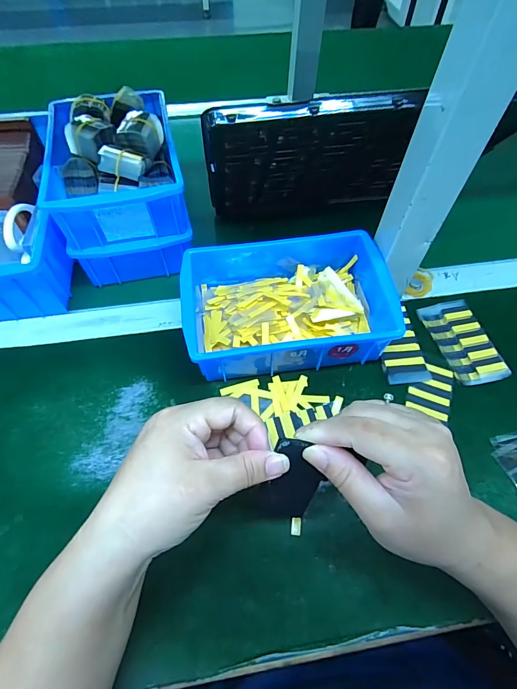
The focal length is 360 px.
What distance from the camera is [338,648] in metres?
0.261

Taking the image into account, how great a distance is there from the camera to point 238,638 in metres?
0.264

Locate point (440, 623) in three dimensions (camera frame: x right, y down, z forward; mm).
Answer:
(135, 206, 270)

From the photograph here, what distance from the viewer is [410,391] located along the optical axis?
14.48 inches

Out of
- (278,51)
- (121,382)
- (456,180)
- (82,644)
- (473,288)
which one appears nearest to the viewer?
(82,644)

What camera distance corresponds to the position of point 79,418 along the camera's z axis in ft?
1.148

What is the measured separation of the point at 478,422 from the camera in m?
0.351

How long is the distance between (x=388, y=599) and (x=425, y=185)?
32.4 cm

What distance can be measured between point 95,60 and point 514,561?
1.073 m

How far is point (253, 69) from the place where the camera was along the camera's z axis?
82.5cm

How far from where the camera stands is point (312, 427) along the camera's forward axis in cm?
21.5

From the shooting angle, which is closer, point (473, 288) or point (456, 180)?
point (456, 180)

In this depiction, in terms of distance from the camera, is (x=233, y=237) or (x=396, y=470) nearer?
(x=396, y=470)

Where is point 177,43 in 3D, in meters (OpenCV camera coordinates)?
(-0.179, -0.664, 0.803)

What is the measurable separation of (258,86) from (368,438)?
917 millimetres

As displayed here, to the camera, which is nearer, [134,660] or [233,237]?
[134,660]

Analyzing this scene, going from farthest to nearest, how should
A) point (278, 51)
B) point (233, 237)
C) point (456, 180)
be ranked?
point (278, 51)
point (233, 237)
point (456, 180)

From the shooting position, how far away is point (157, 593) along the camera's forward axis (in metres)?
0.276

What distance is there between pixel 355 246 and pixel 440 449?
268 millimetres

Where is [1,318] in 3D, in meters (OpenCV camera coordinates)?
(-0.285, -0.029, 0.404)

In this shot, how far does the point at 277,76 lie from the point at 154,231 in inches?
26.28

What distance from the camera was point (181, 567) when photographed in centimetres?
28.5

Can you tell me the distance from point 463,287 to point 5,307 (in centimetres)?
51.6
